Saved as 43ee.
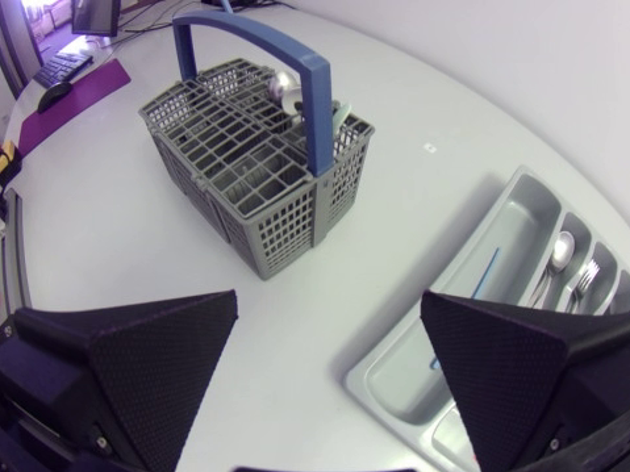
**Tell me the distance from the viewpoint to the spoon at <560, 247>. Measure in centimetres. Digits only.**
30

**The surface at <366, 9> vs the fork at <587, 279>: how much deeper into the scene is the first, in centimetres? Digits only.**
32

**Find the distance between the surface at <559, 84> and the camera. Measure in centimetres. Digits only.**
37

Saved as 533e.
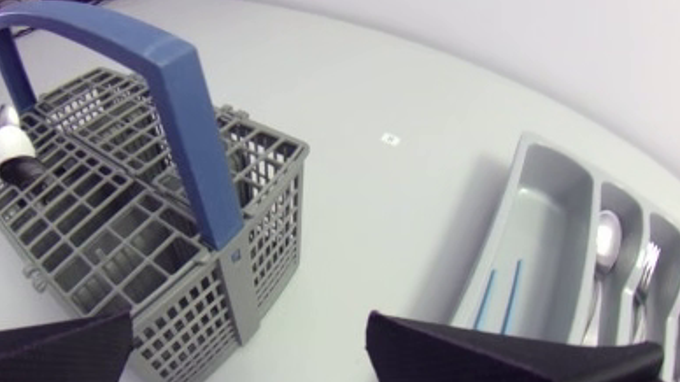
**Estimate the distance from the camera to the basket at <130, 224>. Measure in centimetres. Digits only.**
18

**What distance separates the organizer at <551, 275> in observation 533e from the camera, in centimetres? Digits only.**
31

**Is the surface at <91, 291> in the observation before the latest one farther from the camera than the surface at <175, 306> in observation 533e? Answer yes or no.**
yes

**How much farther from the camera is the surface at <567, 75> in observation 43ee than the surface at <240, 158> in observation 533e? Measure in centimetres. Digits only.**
12

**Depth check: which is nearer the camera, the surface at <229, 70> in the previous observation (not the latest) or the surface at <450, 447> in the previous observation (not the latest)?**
surface at <450, 447> in the previous observation (not the latest)

